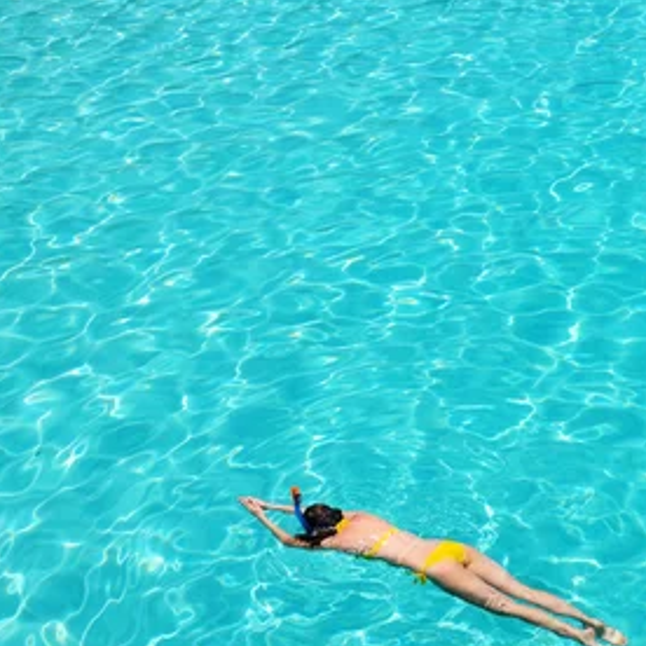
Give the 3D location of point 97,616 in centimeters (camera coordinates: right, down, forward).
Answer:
(-150, 197, 841)

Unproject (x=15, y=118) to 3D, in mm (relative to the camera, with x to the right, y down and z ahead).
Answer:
(-3511, -2330, 15069)

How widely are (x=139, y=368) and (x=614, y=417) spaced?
400cm

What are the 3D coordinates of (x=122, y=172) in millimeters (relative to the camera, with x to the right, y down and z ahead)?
(-2106, -1586, 13767)

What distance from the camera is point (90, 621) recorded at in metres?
8.38

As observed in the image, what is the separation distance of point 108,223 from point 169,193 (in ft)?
2.66

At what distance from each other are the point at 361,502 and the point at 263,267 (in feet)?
11.6

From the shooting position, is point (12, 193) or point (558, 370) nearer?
point (558, 370)

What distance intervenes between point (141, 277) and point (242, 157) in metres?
2.50

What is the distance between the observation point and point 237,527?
29.8 feet

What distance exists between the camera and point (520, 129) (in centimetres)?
1412

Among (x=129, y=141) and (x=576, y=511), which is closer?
(x=576, y=511)

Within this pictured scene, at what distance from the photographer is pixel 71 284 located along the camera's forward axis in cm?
1190

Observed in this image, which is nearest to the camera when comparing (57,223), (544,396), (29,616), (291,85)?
(29,616)

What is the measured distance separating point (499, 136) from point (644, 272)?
10.5 feet

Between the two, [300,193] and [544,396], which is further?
[300,193]

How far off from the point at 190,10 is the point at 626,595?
39.2 ft

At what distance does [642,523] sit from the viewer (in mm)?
8708

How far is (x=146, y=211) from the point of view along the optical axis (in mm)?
13009

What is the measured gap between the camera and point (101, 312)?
11.5m

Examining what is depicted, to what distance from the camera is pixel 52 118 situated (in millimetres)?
15027

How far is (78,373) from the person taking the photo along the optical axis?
10.7 m

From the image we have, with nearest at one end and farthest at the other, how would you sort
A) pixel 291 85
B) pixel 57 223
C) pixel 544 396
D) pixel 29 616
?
pixel 29 616, pixel 544 396, pixel 57 223, pixel 291 85
